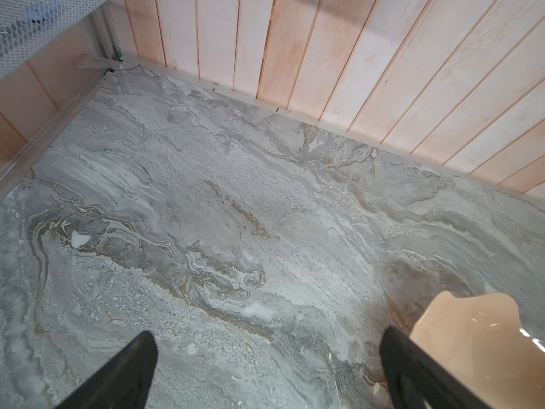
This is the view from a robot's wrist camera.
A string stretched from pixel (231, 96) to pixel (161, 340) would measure 38.4 centimeters.
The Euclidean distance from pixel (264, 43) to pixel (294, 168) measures 20.6 centimeters.
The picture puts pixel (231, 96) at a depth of 43.8 centimeters.
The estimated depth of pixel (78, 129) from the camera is 33.2 centimeters.
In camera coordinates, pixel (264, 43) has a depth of 39.5 centimeters.
